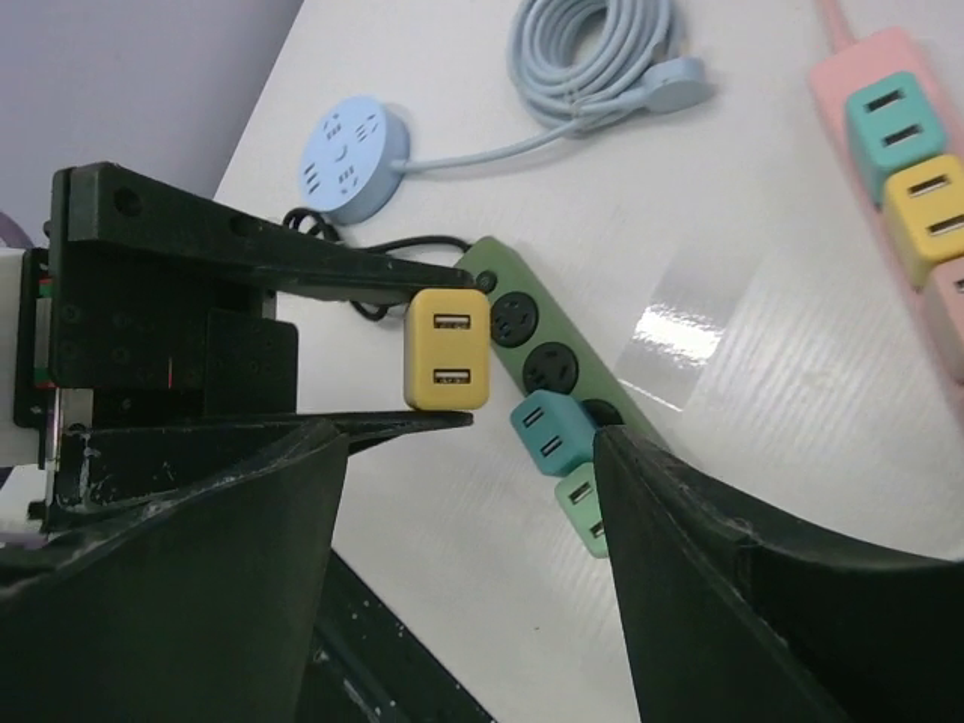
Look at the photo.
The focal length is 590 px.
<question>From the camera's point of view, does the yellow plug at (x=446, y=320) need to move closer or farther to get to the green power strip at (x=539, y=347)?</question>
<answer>Farther.</answer>
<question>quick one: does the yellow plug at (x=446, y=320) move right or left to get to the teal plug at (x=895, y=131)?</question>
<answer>Right.</answer>
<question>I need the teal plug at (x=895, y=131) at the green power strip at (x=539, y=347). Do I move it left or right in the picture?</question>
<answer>Left.</answer>
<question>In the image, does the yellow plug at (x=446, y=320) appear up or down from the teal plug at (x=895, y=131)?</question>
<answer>Down.</answer>
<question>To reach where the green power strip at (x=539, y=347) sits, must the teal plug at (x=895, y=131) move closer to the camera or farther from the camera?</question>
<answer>Farther.</answer>
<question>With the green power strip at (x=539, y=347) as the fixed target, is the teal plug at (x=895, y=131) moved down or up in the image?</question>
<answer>Down.</answer>
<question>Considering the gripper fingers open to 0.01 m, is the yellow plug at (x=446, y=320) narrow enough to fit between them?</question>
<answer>No.</answer>
